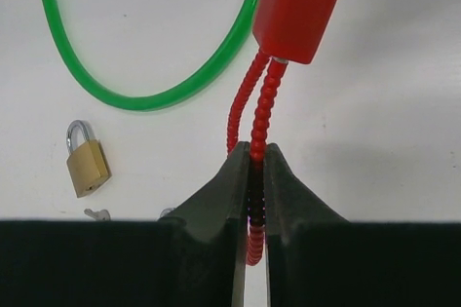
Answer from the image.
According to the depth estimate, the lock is 0.36 meters from the camera.
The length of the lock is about 0.07 meters.
